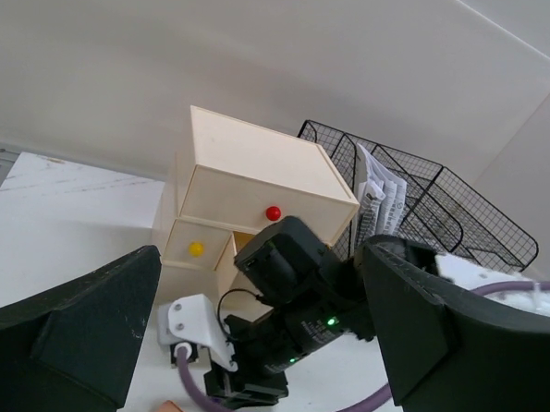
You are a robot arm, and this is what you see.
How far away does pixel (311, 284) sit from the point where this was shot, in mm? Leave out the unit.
309
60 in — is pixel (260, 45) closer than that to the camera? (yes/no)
Yes
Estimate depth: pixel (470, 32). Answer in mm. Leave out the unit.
756
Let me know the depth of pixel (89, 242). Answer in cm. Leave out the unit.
55.5
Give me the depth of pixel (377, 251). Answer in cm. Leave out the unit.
13.0
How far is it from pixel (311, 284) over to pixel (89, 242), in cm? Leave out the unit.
40.4
